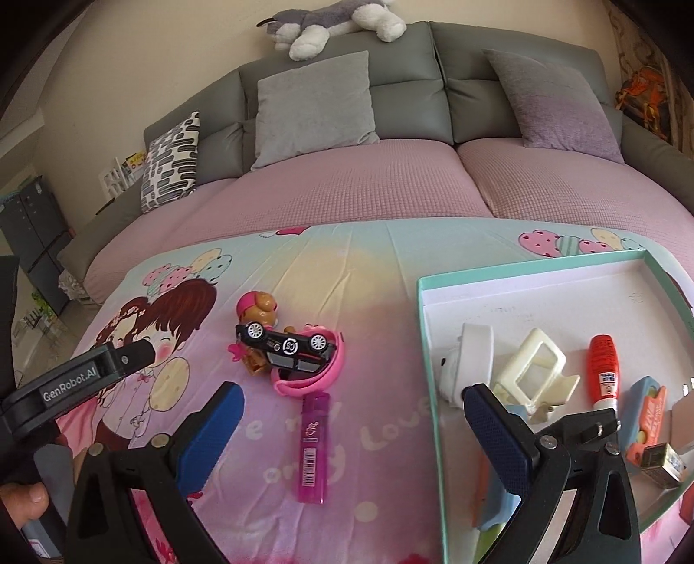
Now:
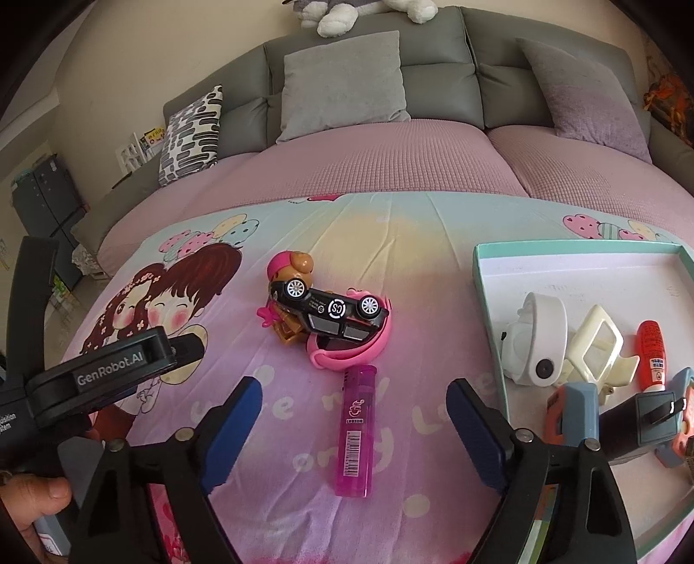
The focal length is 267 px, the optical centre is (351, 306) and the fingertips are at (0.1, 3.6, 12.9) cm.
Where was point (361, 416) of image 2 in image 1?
[316, 436]
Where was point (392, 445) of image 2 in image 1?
[344, 460]
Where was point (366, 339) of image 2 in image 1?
[318, 370]
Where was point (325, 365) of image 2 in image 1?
[287, 393]
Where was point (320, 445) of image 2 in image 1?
[285, 461]
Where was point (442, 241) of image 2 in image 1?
[394, 272]
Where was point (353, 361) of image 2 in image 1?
[309, 389]
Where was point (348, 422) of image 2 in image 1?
[305, 441]
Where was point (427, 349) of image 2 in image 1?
[374, 376]
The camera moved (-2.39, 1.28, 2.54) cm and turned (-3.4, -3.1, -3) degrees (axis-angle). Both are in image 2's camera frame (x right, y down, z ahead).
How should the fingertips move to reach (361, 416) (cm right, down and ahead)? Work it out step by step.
Same point in image 1: (316, 436)
Lens distortion: too large to triangulate
Estimated depth: about 14.0 cm
Right of the camera: about 0.5 cm
Down from the camera: about 6.1 cm
Offset = (right, down, depth) - fingertips = (0.5, 6.1, 14.0) - (0.1, 3.6, 12.9) = (0.4, 2.5, 1.1) cm
Between the fingers? no
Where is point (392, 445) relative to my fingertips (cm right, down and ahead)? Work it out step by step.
Same point in image 1: (344, 460)
Lens distortion: too large to triangulate
Estimated depth: about 13.3 cm
Right of the camera: about 2.3 cm
Down from the camera: about 7.7 cm
Offset = (right, down, depth) - fingertips = (2.3, 7.7, 13.3) - (0.1, 3.6, 12.9) = (2.2, 4.1, 0.4) cm
Between the fingers? no
